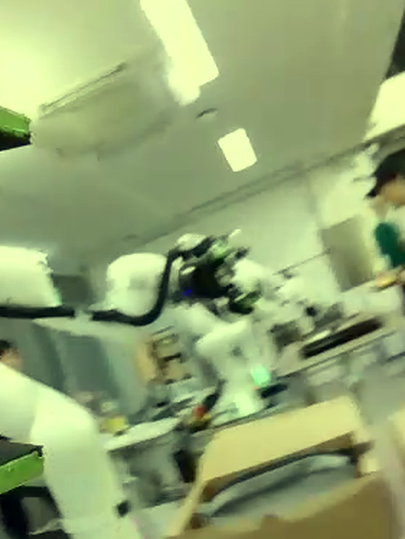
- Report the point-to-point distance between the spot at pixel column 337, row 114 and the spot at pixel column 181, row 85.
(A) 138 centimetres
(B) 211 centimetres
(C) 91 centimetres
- (B)
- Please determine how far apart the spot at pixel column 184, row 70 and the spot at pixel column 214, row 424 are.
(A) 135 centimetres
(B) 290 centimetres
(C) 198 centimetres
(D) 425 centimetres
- (C)
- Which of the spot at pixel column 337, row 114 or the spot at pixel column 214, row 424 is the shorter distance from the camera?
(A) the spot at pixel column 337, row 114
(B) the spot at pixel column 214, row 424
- (B)
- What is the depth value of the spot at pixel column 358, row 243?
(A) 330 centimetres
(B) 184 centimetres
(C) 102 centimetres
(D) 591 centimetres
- (D)
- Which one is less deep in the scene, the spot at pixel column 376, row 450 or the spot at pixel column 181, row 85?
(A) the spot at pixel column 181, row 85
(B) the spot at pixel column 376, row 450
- (B)
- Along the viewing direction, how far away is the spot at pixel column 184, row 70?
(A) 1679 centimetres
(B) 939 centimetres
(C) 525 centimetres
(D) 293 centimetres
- (D)
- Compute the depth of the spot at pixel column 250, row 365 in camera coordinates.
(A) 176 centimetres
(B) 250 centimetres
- (B)
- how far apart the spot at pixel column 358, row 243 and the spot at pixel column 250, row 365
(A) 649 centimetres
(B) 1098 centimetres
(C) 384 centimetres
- (C)
